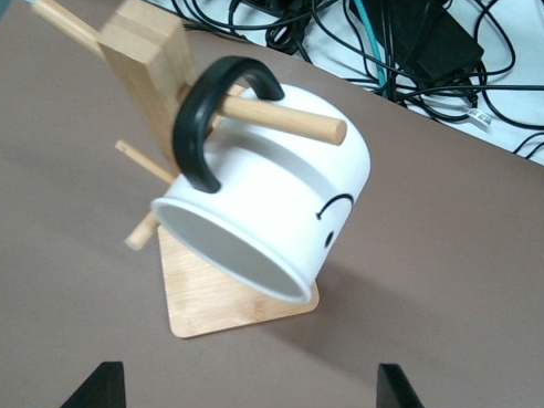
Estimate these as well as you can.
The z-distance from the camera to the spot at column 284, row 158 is 20 centimeters.
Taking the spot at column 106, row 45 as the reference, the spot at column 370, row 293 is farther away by 30 centimeters.
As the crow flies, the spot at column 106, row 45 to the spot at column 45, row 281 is 40 centimeters.
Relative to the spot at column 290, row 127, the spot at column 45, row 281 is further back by 32 centimeters.
